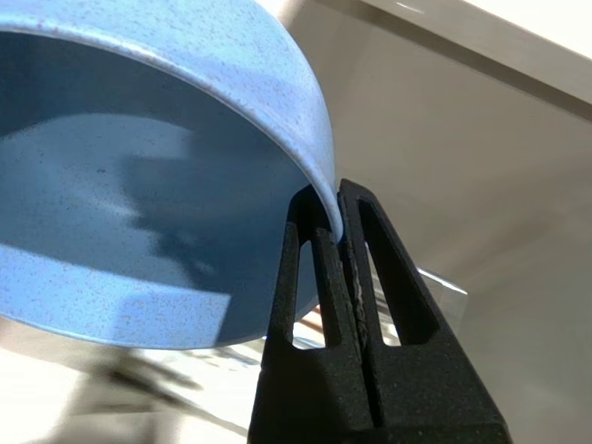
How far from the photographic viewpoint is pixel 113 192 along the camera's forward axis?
178 millimetres

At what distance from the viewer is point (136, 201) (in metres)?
0.181

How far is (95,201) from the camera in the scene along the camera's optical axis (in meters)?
0.177

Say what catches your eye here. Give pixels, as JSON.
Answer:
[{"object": "light-blue bowl", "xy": [67, 174]}]

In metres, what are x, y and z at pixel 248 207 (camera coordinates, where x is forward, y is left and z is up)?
(0.181, 0.018, 0.006)

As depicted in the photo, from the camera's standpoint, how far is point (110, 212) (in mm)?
179

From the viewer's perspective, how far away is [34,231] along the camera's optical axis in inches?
6.49

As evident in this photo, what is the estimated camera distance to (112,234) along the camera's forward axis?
0.588 feet

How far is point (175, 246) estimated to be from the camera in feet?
0.605

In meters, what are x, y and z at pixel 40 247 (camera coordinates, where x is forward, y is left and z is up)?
(0.166, 0.088, -0.009)

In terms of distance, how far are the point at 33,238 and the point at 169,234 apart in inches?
1.80

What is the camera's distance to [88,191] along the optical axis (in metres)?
0.175
